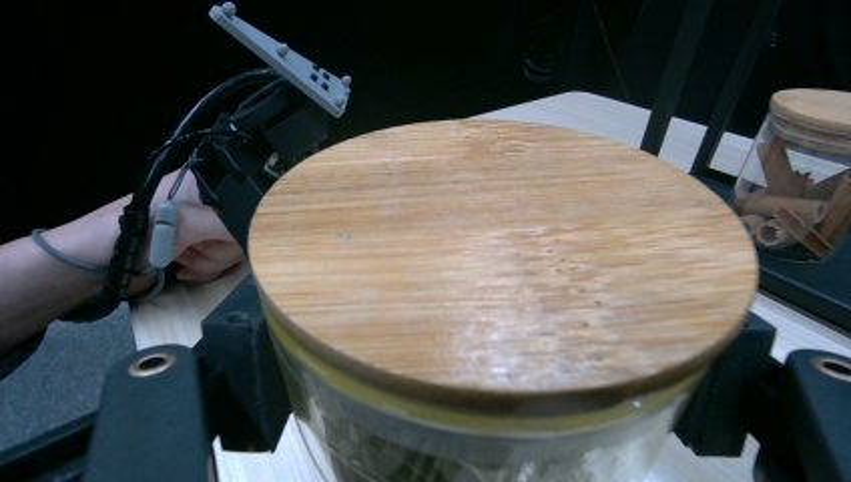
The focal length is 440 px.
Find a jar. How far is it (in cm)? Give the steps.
Position in the image: (793, 181)
Opposite edges: (791, 89), (791, 260)
Apparent span = 260 - 89 = 171 px
Physical span ≈ 10.5 cm
Distance from the camera = focal length × physical span / apparent span = 440 × 10.5 / 171 = 27.0 cm
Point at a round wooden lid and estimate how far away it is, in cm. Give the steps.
Position in the image: (494, 260)
Opposite edges: (249, 257), (755, 264)
Apparent span = √((755 - 249)² + (264 - 257)²) = 506 px
Physical span ≈ 7.4 cm
Distance from the camera = focal length × physical span / apparent span = 440 × 7.4 / 506 = 6.4 cm
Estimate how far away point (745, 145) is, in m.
0.469
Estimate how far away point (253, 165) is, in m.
0.228
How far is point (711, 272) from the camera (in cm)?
6.2
